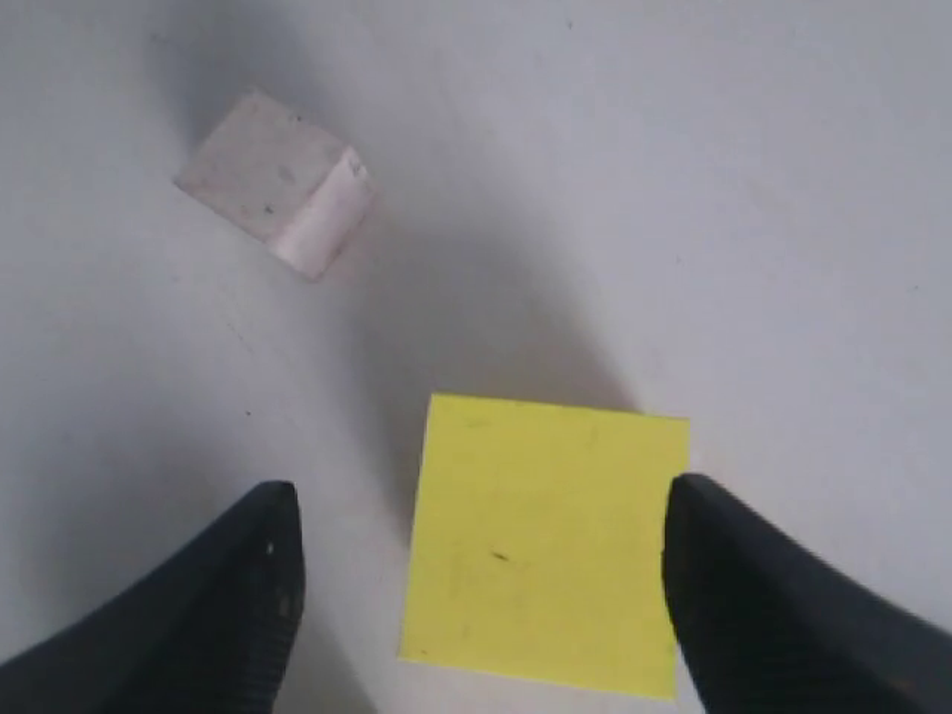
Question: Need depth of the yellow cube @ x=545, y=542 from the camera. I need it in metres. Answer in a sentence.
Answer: That's 0.167m.

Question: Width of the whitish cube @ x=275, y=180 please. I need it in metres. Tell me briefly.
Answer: Approximately 0.053m.

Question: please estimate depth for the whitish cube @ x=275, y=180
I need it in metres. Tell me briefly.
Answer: Maybe 0.223m.

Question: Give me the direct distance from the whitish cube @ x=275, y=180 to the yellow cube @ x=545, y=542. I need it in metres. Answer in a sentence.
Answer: My estimate is 0.133m.

